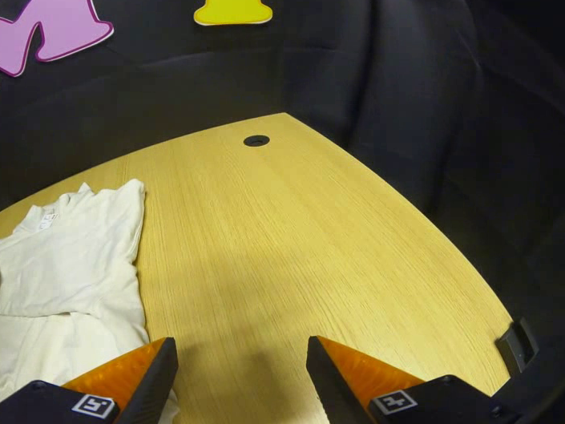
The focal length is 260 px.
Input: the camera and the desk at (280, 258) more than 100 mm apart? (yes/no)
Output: yes
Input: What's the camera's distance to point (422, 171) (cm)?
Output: 62 cm
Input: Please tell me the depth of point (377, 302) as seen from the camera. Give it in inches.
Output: 9 in
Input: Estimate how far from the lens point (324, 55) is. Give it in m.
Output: 0.52 m
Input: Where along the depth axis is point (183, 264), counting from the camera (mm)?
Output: 280 mm
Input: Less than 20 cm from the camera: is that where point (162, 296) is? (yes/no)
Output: no
